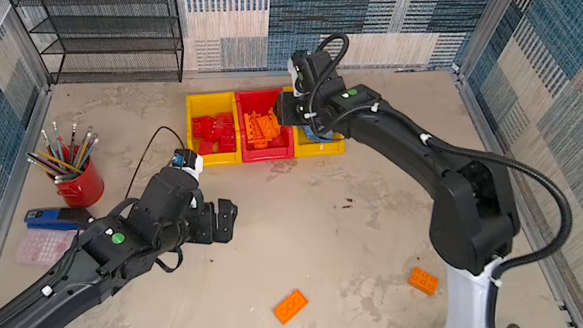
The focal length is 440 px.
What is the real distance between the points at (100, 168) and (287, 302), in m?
0.537
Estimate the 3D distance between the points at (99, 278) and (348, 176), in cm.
67.0
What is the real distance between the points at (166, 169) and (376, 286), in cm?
52.2
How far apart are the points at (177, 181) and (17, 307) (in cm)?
22.8
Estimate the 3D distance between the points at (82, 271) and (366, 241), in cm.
63.3
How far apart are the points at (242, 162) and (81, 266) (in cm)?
54.4
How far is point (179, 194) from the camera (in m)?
0.581
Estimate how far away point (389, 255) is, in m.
0.903
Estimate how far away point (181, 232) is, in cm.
64.0
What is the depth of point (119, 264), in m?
0.516
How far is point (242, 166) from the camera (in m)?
1.013
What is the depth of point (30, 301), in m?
0.470
